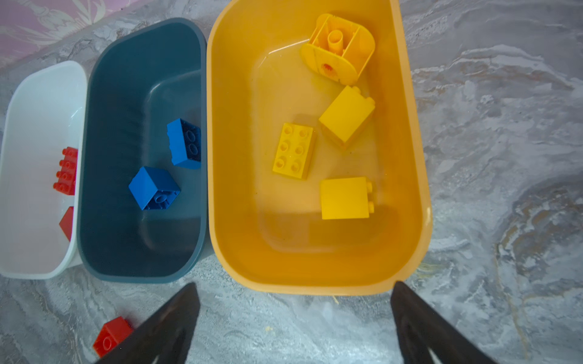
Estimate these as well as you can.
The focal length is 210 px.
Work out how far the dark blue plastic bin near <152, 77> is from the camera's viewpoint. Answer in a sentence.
The range from the camera to the dark blue plastic bin near <152, 77> is 0.276 meters.
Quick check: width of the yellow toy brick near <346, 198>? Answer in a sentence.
The yellow toy brick near <346, 198> measures 0.038 meters across.
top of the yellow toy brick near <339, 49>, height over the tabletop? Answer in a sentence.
Measured up from the tabletop, the highest point of the yellow toy brick near <339, 49> is at 0.046 meters.
